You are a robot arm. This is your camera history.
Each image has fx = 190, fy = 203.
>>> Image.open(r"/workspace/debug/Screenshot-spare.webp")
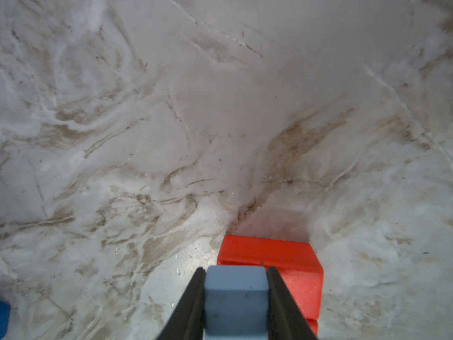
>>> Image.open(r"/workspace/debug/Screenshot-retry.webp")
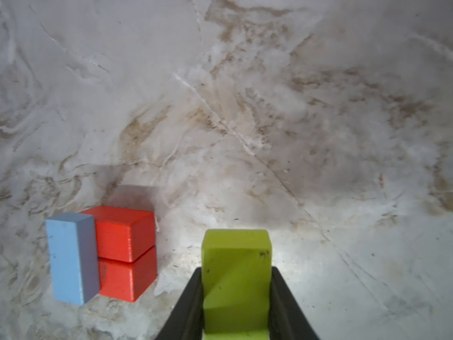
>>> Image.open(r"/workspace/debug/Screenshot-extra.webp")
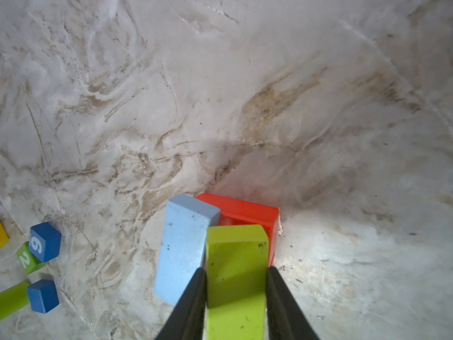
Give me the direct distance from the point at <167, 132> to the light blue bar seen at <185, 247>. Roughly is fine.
3 inches
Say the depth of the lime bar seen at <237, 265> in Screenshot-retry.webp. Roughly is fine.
3 inches
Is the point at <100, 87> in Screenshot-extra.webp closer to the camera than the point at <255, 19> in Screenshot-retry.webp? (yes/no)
no
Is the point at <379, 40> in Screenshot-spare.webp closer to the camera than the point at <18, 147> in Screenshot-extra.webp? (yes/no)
yes
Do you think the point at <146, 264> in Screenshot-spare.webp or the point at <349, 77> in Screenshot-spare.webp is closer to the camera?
the point at <349, 77> in Screenshot-spare.webp
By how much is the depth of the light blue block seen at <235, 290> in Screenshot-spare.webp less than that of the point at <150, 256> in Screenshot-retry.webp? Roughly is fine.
3 inches
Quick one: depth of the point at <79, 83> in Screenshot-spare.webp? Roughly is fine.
6 inches
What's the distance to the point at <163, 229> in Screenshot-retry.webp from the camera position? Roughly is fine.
7 inches
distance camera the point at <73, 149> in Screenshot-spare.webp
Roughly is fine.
6 inches
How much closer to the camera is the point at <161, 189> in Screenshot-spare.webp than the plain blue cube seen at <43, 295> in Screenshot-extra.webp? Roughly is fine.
4 inches
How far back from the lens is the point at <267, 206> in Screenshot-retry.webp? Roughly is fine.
6 inches
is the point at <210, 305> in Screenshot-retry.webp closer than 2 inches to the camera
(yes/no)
no
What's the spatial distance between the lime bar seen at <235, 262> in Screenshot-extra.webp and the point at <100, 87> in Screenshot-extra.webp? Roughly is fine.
7 inches
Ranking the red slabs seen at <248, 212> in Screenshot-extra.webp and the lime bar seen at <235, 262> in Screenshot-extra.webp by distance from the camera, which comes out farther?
the red slabs
